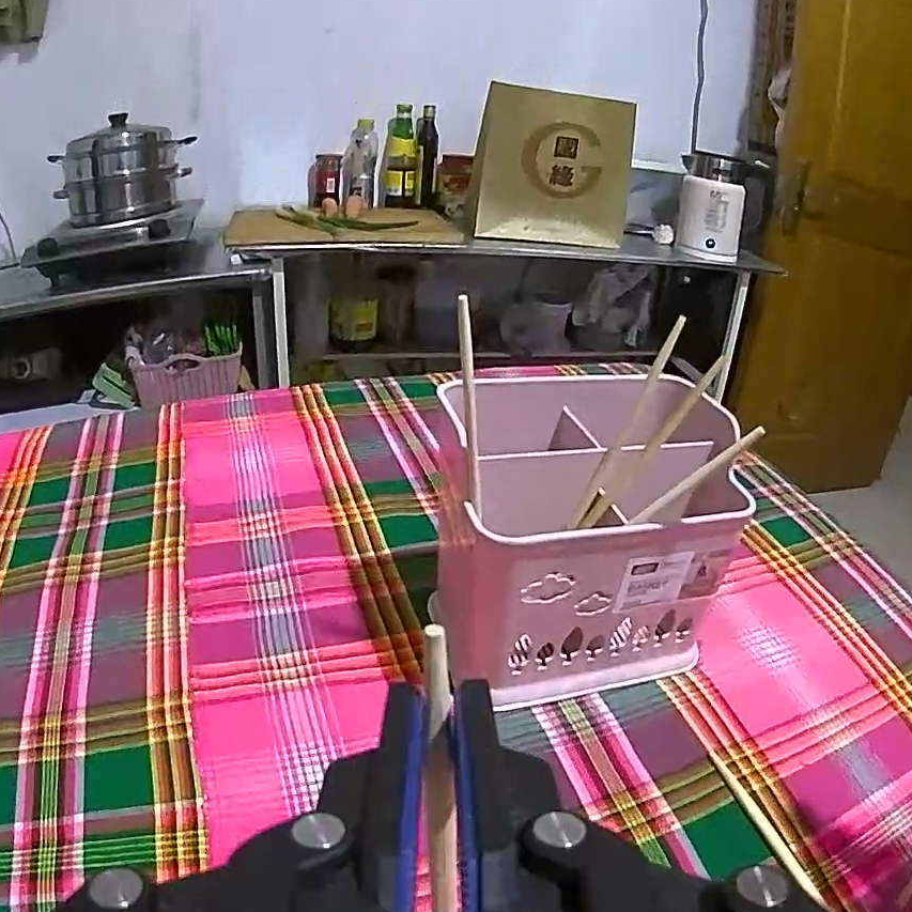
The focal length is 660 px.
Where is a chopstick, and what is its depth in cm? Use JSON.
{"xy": [647, 396], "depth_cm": 34.8}
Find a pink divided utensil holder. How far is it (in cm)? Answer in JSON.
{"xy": [546, 608], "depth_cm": 30.1}
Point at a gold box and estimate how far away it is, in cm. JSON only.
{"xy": [552, 165], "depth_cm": 107.5}
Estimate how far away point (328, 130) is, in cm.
133.4
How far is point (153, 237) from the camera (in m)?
1.015
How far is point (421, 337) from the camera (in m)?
1.562
